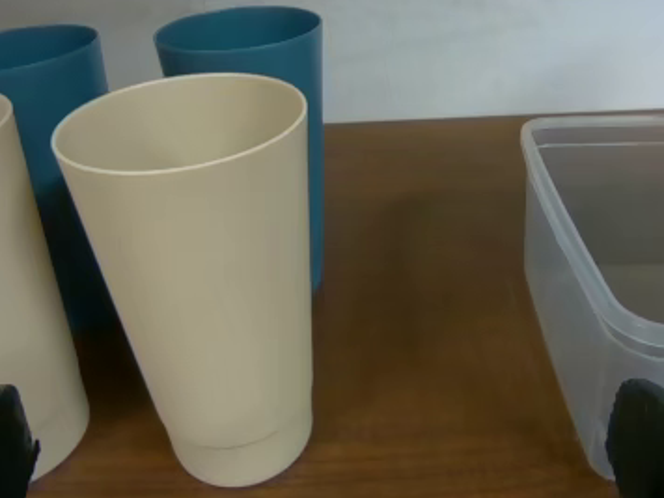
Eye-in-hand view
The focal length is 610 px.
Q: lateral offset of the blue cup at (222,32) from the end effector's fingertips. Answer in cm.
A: left: 5.9cm
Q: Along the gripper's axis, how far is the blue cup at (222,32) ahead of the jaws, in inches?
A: 11.1in
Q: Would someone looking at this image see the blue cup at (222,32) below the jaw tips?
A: no
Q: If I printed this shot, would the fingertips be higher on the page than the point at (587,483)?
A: yes
